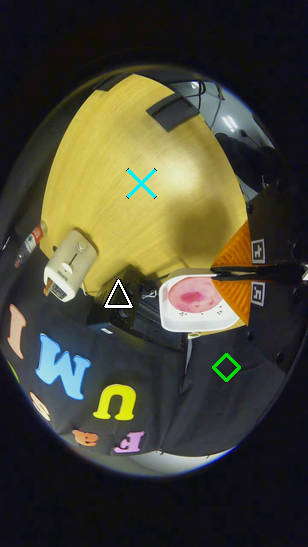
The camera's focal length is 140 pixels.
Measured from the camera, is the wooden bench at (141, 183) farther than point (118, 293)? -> no
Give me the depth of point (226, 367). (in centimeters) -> 62.3 cm
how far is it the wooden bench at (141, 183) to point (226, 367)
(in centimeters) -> 108.4 cm
